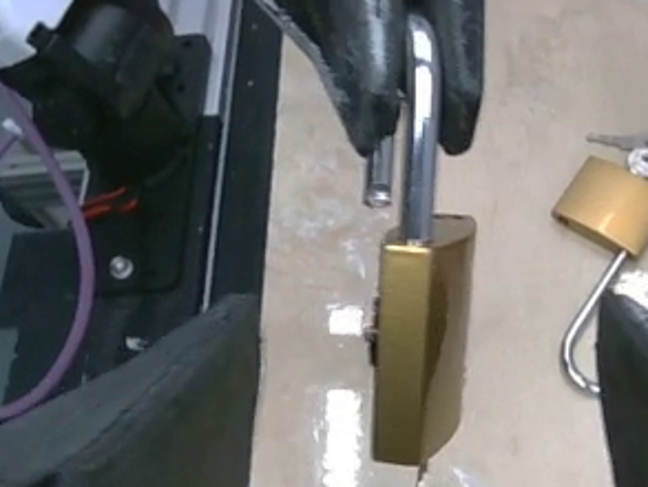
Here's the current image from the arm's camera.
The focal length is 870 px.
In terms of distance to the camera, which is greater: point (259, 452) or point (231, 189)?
point (231, 189)

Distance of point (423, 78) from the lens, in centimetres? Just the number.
12.1

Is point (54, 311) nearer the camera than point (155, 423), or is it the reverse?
point (155, 423)

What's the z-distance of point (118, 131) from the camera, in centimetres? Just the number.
51.4

